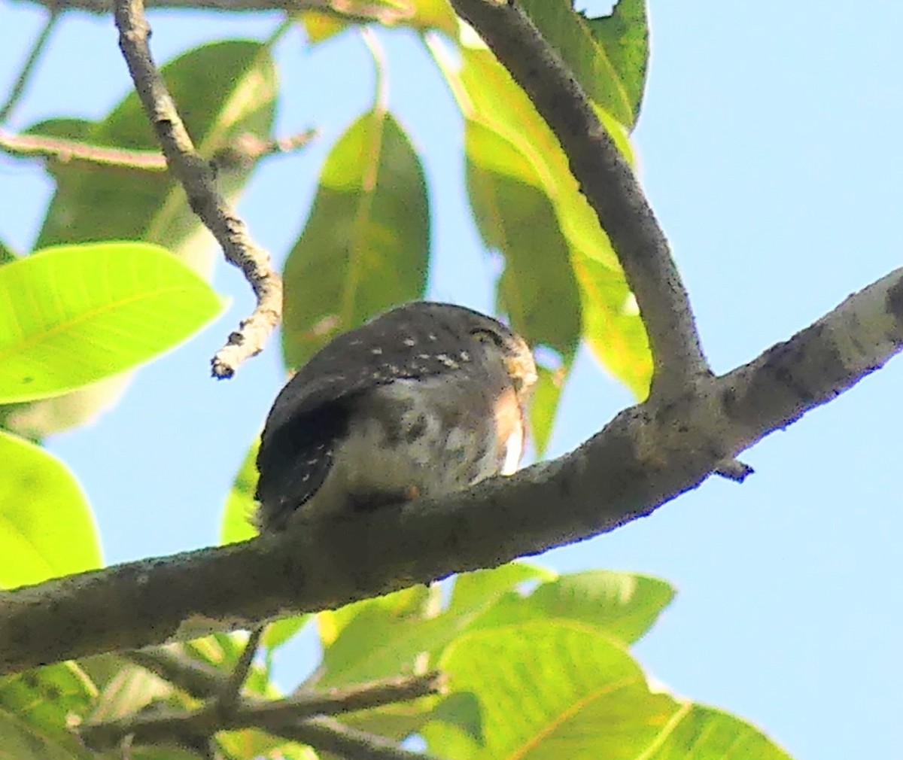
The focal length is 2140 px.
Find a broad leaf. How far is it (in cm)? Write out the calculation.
Pixel: (153, 198)
Edge pixels: (14, 428), (234, 41)
Size in the image = sqrt((234 - 14)^2 + (428 - 41)^2) = 445 px
Real size: about 18.6 cm
Distance = focal length * real size / size in the image = 2140 * 18.6 / 445 = 89.4 cm
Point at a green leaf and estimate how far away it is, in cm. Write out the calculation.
Pixel: (570, 217)
Edge pixels: (469, 36), (640, 393)
Size in the image = sqrt((640 - 469)^2 + (393 - 36)^2) = 396 px
Real size: about 15.9 cm
Distance = focal length * real size / size in the image = 2140 * 15.9 / 396 = 85.9 cm
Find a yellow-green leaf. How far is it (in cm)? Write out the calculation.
Pixel: (358, 238)
Edge pixels: (297, 366), (400, 126)
Size in the image = sqrt((400 - 297)^2 + (366 - 126)^2) = 261 px
Real size: about 11.3 cm
Distance = focal length * real size / size in the image = 2140 * 11.3 / 261 = 92.7 cm
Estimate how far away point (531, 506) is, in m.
0.573
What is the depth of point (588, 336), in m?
0.906
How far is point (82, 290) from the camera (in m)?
0.727
